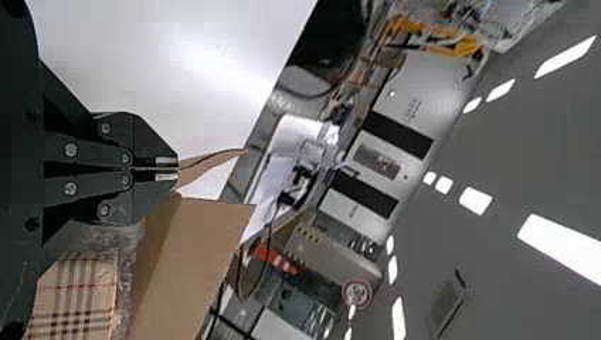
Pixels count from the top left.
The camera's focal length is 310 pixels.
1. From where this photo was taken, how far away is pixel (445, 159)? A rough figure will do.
Pixel (445, 159) sits about 8.2 metres away.
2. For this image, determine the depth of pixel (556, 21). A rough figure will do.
About 5.6 metres from the camera.
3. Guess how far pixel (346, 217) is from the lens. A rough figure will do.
9.8 metres, roughly.
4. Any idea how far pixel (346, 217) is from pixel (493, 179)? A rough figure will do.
It comes to 5.6 metres.
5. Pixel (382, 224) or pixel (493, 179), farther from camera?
It would be pixel (382, 224).
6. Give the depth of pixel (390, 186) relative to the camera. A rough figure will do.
The depth is 9.7 metres.
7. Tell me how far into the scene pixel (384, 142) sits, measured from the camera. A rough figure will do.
Its depth is about 9.7 metres.
